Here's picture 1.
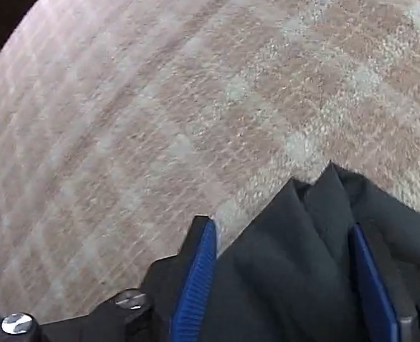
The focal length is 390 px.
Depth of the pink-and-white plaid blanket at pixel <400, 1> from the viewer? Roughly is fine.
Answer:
around 14cm
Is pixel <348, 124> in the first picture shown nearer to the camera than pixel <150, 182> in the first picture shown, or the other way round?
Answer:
pixel <348, 124> in the first picture shown
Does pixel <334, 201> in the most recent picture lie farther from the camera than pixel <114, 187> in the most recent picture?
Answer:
nope
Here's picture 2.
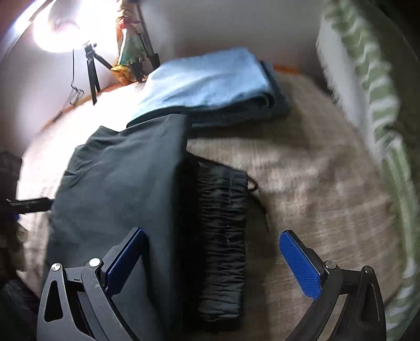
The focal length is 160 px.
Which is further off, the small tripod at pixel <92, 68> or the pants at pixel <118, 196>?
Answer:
the small tripod
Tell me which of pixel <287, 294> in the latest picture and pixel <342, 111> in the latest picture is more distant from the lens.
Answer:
pixel <342, 111> in the latest picture
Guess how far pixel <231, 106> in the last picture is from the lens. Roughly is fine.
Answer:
around 19cm
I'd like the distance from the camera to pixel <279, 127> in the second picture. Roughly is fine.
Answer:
around 22cm
